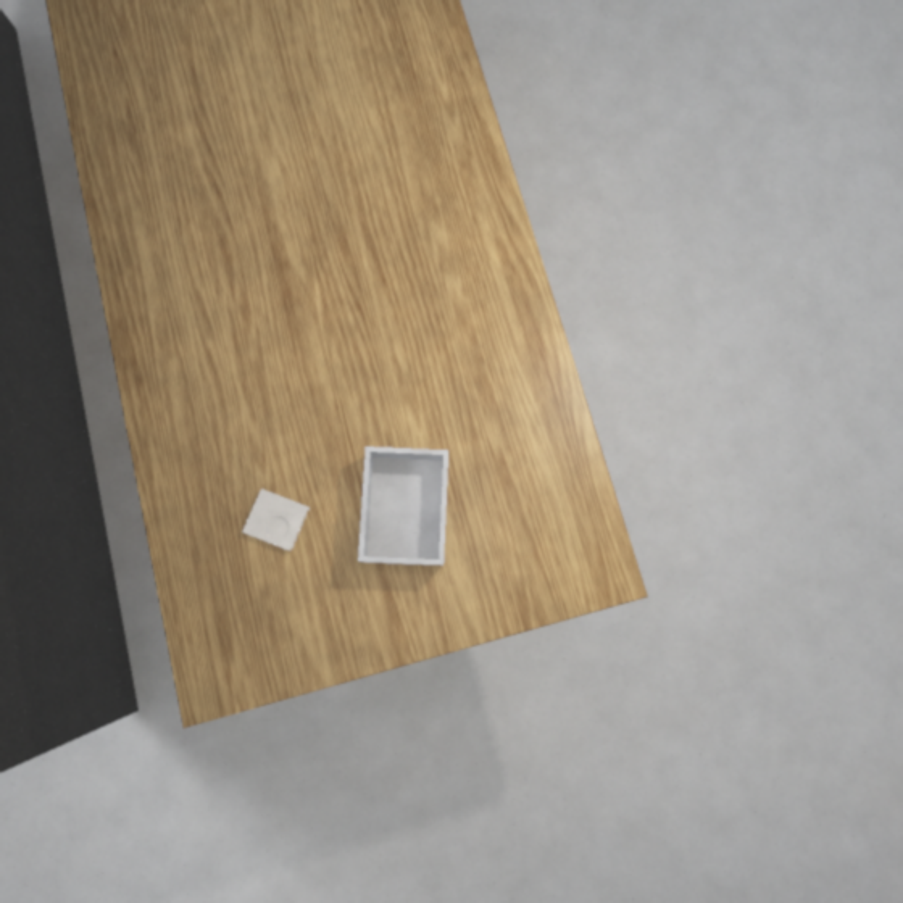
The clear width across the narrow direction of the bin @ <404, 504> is 0.094 m.
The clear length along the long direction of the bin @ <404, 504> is 0.132 m.
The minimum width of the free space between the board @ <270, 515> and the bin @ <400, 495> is 0.074 m.
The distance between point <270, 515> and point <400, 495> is 0.172 m.
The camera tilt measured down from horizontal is 79°.
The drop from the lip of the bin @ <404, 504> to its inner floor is 0.044 m.
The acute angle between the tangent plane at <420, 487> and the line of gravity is 90°.
